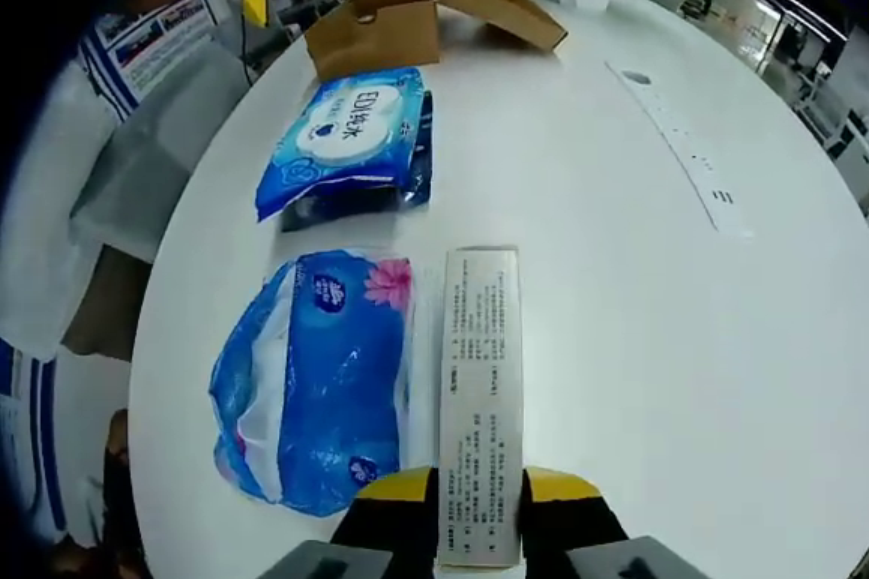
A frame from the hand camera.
distance from camera to the pink flower - 146 millimeters
true width of the long narrow white printed carton - 26 millimeters
farther one between the long narrow white printed carton and the wet-wipe pack - The wet-wipe pack
